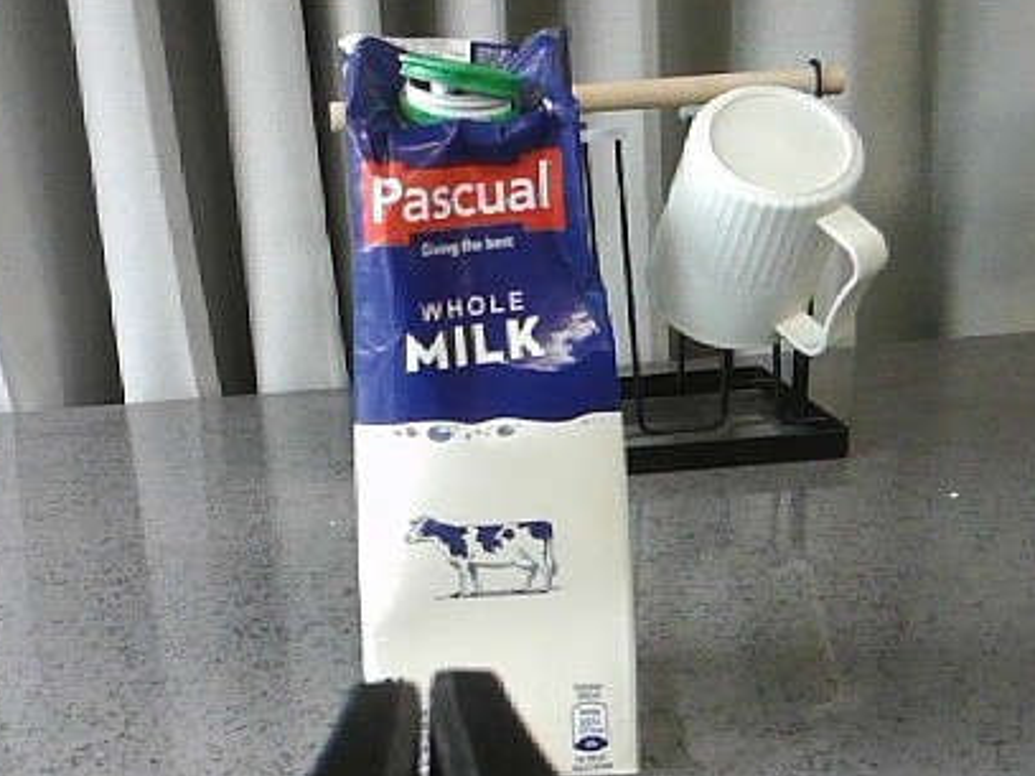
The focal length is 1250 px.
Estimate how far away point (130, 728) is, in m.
0.40
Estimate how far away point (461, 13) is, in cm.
72.3
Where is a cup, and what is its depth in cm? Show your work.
Pixel: (759, 217)
Edge pixels: (739, 348), (817, 100)
Size in pixels = √((817 - 739)² + (348 - 100)²) = 260 px
Physical size ≈ 11.6 cm
Distance from the camera = focal length · physical size / size in pixels = 1250 · 11.6 / 260 = 55.8 cm
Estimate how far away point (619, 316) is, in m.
0.72
